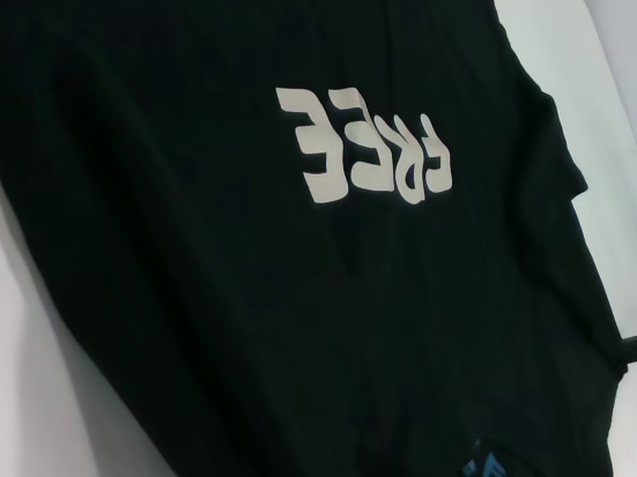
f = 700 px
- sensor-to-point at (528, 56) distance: 617 mm
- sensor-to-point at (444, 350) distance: 339 mm
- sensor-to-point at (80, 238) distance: 197 mm
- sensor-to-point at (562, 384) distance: 438 mm
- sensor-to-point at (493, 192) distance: 450 mm
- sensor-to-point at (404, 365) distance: 305 mm
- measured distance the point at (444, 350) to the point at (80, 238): 198 mm
